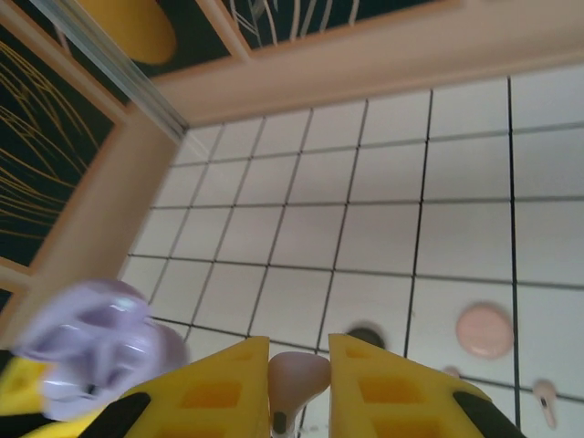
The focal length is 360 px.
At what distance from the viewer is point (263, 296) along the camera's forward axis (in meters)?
0.49

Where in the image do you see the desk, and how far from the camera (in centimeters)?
[383, 228], 46.0 centimeters

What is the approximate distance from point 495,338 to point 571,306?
0.08m

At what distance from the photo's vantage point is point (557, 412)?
0.30 meters

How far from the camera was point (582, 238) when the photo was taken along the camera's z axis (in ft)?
1.17

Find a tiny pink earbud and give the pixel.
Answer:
[546, 399]

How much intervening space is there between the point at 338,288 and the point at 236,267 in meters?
0.17

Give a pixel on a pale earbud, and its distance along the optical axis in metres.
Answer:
[294,381], 0.089 metres

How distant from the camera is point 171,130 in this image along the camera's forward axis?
817 millimetres

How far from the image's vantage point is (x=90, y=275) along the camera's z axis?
658mm

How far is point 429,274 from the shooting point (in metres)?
0.41

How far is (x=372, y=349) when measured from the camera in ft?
0.27

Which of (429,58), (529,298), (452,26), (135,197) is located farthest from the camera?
(135,197)

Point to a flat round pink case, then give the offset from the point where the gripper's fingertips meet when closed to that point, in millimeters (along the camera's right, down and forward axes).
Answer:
(484,329), offset (180, 67, 245)

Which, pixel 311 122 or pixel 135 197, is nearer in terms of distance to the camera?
pixel 311 122

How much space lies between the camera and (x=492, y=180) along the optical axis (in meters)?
0.43

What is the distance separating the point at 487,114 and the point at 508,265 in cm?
21.7

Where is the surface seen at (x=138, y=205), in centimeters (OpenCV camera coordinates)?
(-31.3, -3.5, 73.2)

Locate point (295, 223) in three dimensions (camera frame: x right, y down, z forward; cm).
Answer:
(0.5, 0.0, 52.7)

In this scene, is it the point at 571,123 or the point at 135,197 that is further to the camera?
the point at 135,197

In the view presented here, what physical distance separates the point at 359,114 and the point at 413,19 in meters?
0.15
